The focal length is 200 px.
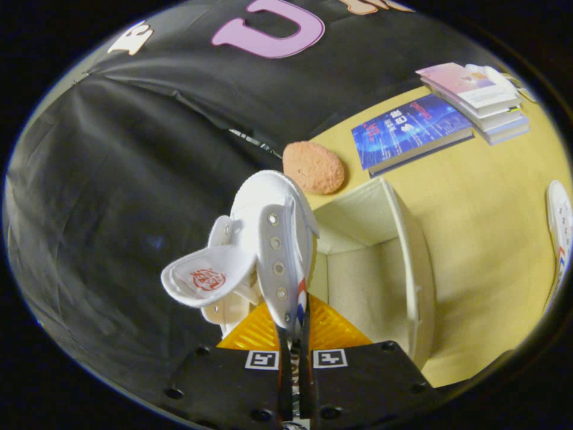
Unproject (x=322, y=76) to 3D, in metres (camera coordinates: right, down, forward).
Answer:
(0.109, -0.512, 0.468)

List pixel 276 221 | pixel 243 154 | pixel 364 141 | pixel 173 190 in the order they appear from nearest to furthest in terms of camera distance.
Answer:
pixel 276 221, pixel 364 141, pixel 173 190, pixel 243 154

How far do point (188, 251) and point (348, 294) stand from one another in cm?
44.0

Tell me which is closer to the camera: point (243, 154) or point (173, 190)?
point (173, 190)

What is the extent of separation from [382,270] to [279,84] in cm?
67.6

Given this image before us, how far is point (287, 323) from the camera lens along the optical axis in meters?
0.102

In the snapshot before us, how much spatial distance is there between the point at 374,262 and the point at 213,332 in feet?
1.710

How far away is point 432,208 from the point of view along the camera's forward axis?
26.0 centimetres

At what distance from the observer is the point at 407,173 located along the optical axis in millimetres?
319

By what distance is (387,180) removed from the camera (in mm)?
352

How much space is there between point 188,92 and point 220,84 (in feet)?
0.437

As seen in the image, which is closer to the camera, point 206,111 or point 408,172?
point 408,172

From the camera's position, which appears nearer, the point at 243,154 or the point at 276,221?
the point at 276,221

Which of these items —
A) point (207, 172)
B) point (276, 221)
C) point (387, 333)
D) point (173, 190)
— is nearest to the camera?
point (276, 221)

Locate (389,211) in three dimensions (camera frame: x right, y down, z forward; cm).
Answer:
(12.5, -0.6, 21.5)

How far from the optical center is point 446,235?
0.227 metres

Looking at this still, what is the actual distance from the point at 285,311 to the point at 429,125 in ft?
1.394

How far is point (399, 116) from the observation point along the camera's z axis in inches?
13.26

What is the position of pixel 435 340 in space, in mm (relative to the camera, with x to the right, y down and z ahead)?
(219, 211, 162)

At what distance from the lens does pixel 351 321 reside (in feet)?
0.946

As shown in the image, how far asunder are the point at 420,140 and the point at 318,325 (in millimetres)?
379

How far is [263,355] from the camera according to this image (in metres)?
0.062

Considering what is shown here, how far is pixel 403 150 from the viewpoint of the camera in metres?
0.304
